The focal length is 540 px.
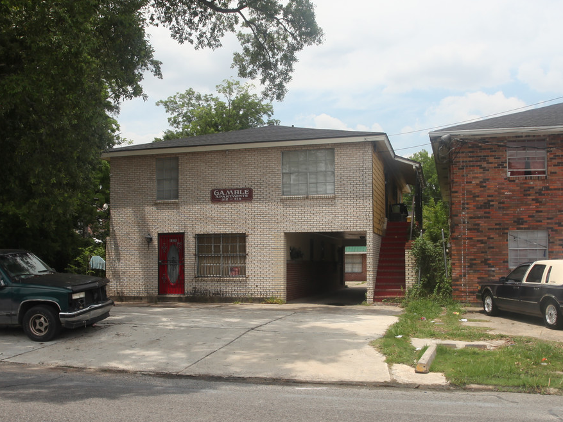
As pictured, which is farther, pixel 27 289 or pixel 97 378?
pixel 27 289

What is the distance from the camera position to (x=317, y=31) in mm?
17576

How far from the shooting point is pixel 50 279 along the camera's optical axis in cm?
1055

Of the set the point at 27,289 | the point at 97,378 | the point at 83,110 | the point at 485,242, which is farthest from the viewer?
the point at 485,242

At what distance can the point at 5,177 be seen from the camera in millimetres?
14469

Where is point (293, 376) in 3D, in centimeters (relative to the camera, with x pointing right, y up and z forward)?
(17, -240, 775)

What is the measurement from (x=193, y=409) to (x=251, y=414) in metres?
0.69

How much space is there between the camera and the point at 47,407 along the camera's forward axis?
19.5 ft

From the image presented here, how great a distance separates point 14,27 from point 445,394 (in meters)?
12.4

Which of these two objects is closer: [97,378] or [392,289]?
[97,378]

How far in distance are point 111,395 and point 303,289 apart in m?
14.7

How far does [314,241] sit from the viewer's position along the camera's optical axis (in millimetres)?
22641

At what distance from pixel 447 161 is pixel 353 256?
26177 millimetres

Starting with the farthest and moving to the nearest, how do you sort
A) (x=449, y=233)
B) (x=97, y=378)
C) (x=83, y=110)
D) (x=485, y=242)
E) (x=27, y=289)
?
1. (x=449, y=233)
2. (x=485, y=242)
3. (x=83, y=110)
4. (x=27, y=289)
5. (x=97, y=378)

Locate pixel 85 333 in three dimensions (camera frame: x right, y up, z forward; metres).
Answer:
(-4.05, -2.53, 10.94)

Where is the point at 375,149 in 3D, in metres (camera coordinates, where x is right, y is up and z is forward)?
(3.23, 2.12, 18.45)

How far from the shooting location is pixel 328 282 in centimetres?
2600

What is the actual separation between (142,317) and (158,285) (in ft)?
18.1

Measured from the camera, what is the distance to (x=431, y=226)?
21.7 m

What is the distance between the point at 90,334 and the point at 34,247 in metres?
7.81

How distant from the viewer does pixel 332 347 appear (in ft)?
31.7

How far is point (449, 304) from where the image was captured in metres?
15.9

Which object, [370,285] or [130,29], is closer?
[130,29]
